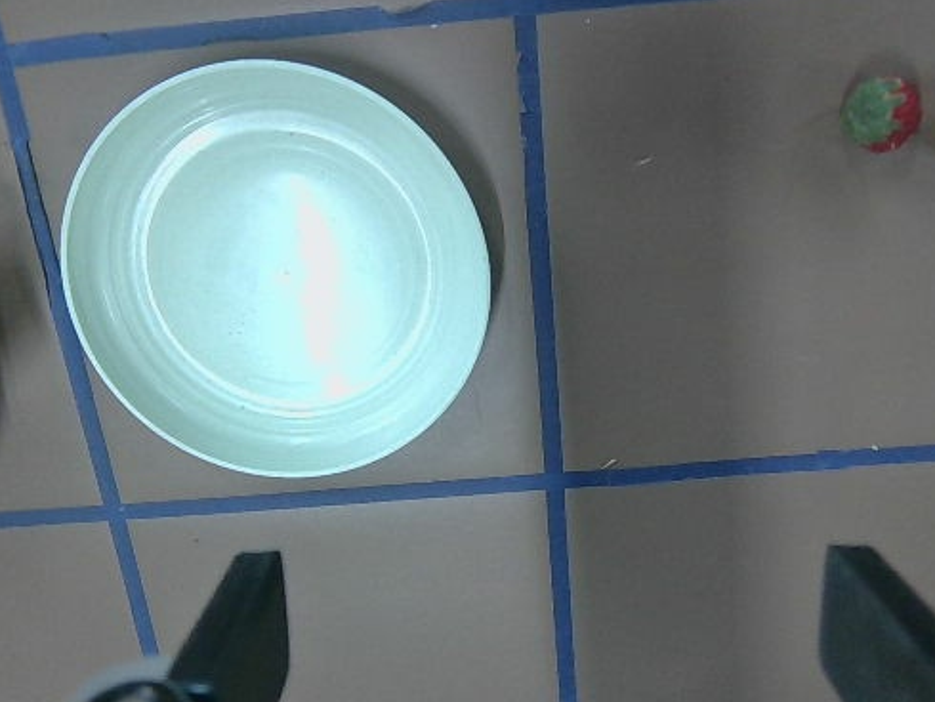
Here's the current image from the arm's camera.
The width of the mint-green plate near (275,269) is 19.6 cm.
